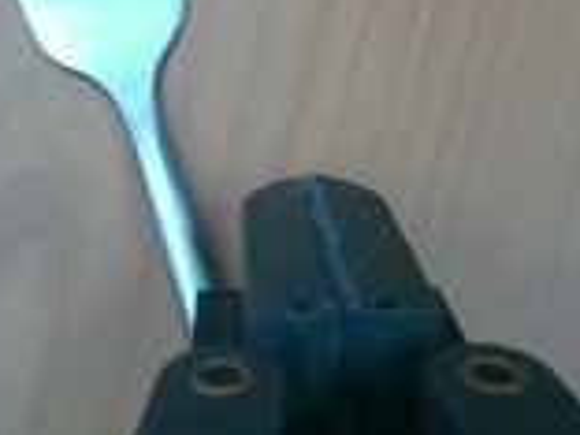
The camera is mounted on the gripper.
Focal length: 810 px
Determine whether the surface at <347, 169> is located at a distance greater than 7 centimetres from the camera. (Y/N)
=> Y
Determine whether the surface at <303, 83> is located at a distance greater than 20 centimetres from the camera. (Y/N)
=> N
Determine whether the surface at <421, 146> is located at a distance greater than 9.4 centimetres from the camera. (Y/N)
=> Y
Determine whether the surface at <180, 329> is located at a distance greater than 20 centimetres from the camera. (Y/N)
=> N
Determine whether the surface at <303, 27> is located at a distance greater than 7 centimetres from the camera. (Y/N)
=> Y
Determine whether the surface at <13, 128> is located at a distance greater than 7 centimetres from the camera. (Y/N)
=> Y
